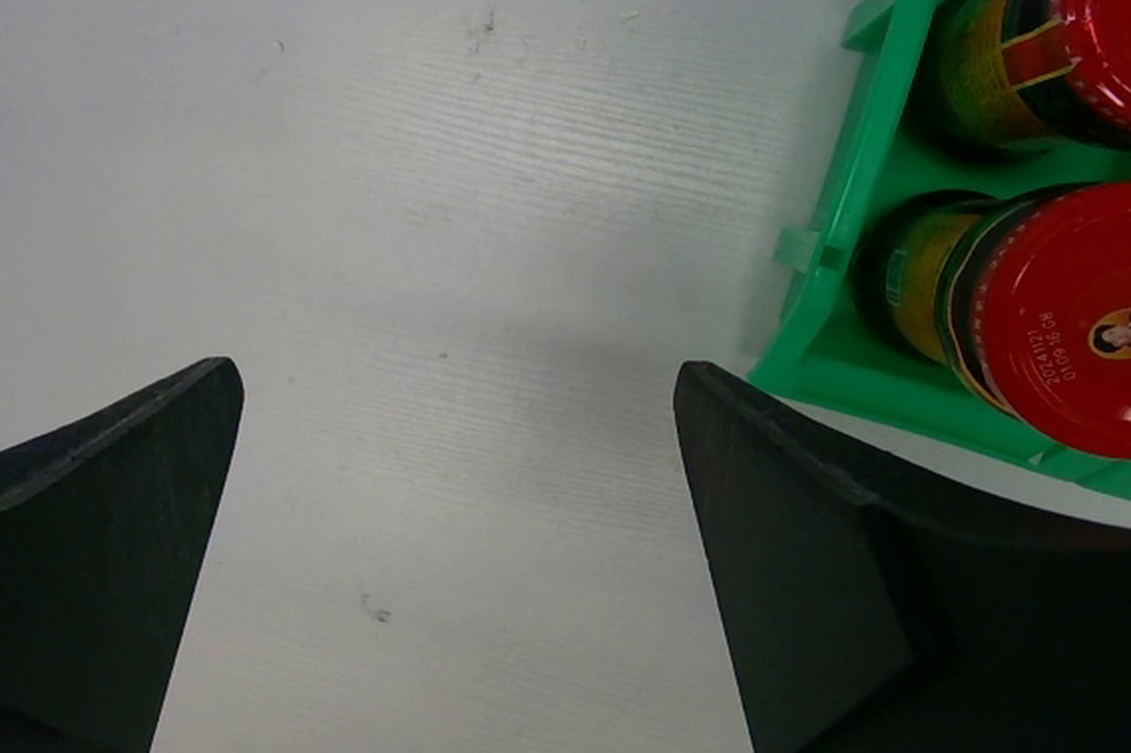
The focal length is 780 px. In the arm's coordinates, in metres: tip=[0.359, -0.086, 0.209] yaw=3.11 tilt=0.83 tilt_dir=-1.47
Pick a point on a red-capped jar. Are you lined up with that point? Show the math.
Red-capped jar: at (1008, 293)
Where the gripper would land, going straight down: (539, 298)
Error right in the image ≈ 0.124 m
Error up in the image ≈ 0.013 m
Image right, in the arm's axes = (cos(yaw), sin(yaw)) = (cos(3.11), sin(3.11)) = (-1.000, 0.032)
Image up, in the arm's axes = (-sin(yaw), cos(yaw)) = (-0.032, -1.000)
Move = error right * image right + error up * image up = 0.124 * (-1.000, 0.032) + 0.013 * (-0.032, -1.000) = (-0.124, -0.009) m
Goal = tip + move = (0.359, -0.086) + (-0.124, -0.009) = (0.235, -0.095) m
Distance to move = sqrt((-0.124)^2 + (-0.009)^2) = 0.124 m
Lined up (within 0.02 m)? 0.124 >= 0.02, so no
